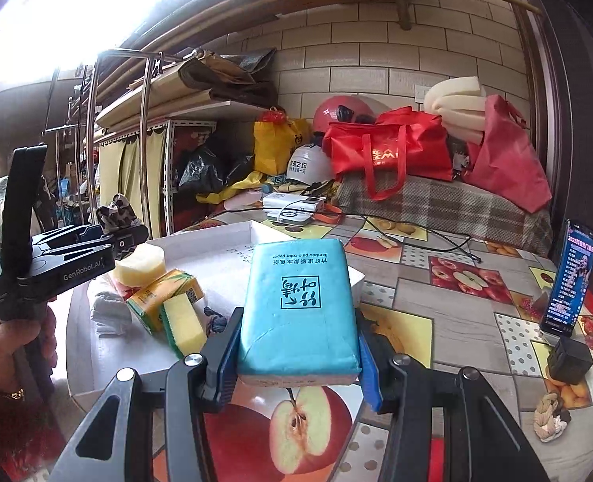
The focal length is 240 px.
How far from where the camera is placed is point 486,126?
49.2 centimetres

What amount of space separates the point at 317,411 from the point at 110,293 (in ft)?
0.746

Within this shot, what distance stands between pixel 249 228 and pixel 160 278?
8.60 inches

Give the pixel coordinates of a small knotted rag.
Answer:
(549,417)

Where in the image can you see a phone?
(573,275)

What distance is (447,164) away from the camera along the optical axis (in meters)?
0.617

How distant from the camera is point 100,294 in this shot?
7.29 inches

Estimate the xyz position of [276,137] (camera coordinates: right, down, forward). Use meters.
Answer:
(-0.078, -0.408, 0.898)

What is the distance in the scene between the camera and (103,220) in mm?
171

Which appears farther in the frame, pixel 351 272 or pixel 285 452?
pixel 351 272

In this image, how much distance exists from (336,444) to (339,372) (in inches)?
3.90

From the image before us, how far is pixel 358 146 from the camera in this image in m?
0.694

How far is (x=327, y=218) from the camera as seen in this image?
0.589 meters

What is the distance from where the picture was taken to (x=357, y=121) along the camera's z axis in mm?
782

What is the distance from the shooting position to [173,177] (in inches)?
39.44

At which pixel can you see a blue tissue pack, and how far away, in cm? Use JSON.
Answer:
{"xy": [299, 302], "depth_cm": 10.2}

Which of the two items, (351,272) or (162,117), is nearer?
(351,272)

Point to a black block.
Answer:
(569, 358)

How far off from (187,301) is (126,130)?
1.416 m

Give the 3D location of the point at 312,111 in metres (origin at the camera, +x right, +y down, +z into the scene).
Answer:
(0.076, -0.624, 1.059)

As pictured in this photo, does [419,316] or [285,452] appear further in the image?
[419,316]
